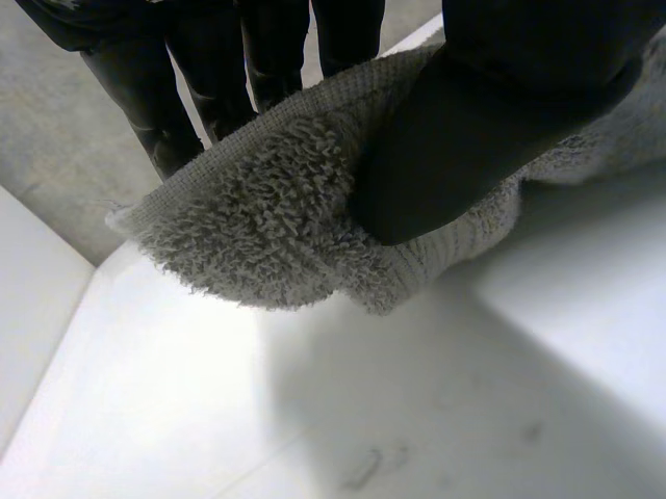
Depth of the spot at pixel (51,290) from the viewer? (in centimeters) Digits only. 49.1
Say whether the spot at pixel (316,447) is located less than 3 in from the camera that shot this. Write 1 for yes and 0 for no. 0
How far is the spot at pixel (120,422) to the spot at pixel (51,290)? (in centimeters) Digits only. 33.3
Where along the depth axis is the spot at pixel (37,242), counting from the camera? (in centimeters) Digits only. 53.4
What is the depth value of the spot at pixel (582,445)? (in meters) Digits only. 0.105
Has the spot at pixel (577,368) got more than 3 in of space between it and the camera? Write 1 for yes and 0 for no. 1
